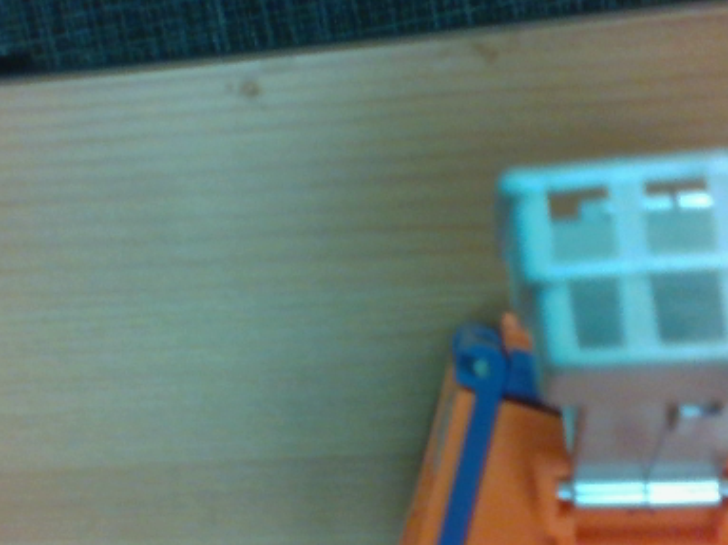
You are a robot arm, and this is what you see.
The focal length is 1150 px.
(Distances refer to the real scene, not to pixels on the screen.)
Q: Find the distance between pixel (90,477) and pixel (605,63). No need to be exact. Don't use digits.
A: One hundred twenty-five millimetres.
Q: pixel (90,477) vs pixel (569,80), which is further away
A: Pixel (90,477).
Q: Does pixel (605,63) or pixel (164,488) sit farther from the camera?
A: Pixel (164,488).
